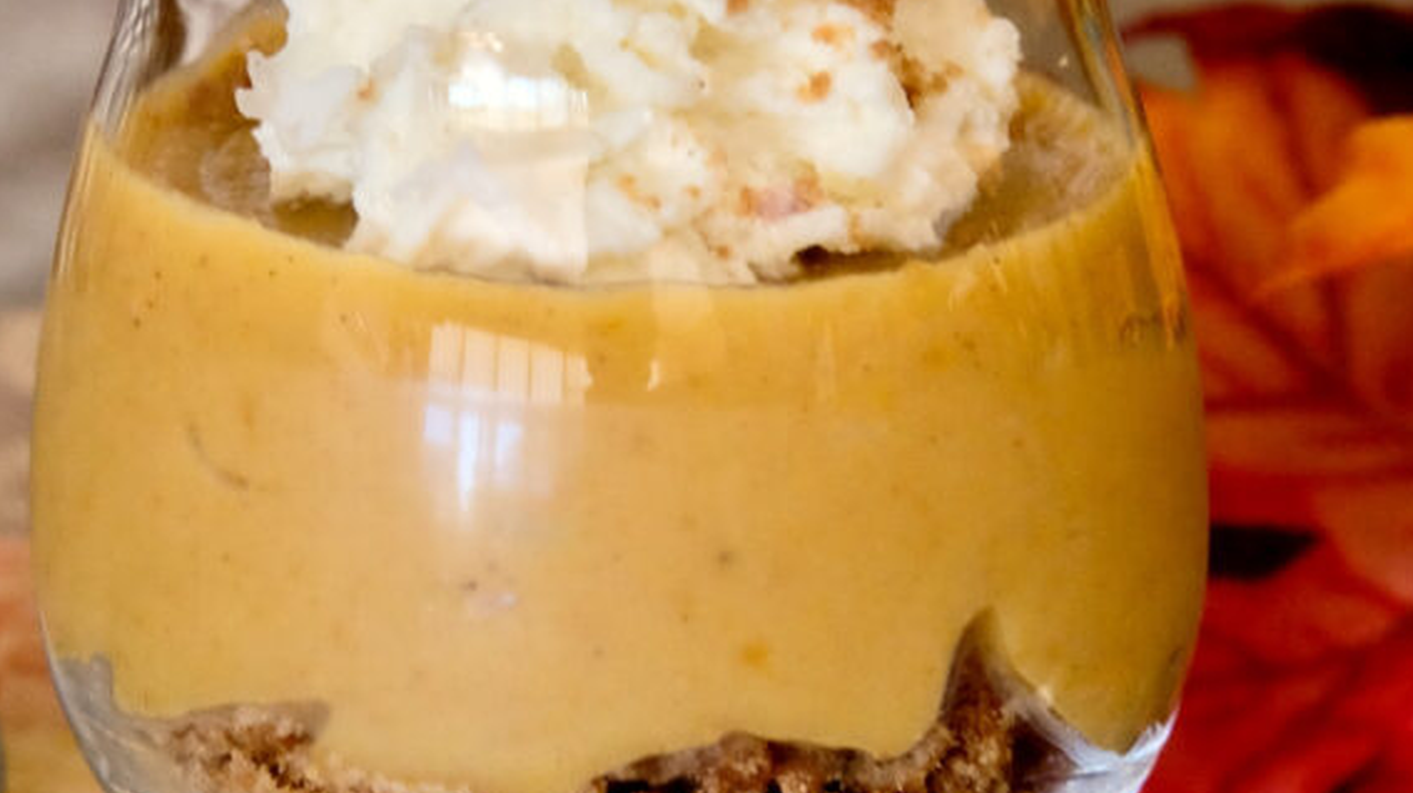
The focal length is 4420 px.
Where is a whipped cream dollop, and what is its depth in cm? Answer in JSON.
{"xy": [644, 51], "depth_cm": 29.4}
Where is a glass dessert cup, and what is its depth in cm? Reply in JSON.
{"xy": [624, 485], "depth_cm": 29.4}
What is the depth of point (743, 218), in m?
0.295
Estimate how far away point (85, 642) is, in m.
0.322
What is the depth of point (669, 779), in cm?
30.1
